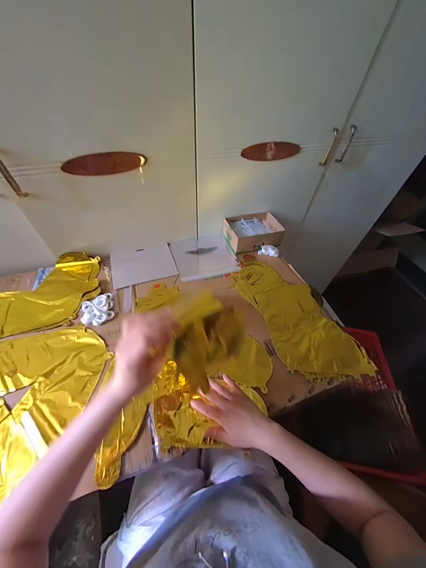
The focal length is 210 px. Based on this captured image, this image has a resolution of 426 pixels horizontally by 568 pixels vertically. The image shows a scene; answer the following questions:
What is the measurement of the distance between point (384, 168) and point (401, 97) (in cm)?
25.7

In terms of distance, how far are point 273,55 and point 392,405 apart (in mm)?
1053

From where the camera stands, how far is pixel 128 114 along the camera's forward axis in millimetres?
581

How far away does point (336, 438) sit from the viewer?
0.685 metres

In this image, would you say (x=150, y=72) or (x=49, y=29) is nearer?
(x=49, y=29)

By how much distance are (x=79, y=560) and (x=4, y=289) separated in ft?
2.691

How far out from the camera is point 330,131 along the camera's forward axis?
633 mm

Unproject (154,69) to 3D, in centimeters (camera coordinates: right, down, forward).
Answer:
(-15.8, -57.6, 55.7)

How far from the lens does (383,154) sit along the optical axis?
94.4cm

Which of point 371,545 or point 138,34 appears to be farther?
point 138,34

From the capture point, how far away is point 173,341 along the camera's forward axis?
277 millimetres

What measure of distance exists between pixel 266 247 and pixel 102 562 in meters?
0.943

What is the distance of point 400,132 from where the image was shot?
0.876 metres

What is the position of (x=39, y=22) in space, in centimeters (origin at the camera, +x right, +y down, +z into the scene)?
(-35.2, -53.1, 42.0)

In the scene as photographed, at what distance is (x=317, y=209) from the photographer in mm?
1253

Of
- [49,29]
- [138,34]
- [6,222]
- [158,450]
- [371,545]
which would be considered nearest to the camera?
[371,545]

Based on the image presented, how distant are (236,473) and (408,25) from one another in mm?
1601

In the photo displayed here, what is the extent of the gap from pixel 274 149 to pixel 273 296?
0.440m

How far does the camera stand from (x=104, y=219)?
2.077 feet

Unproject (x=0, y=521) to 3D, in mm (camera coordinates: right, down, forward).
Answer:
(-232, 260, 226)

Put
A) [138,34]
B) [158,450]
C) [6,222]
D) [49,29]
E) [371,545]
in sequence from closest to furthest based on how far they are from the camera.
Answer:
[371,545], [158,450], [49,29], [138,34], [6,222]

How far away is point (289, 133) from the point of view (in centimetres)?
60.3

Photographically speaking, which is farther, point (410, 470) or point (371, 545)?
point (410, 470)
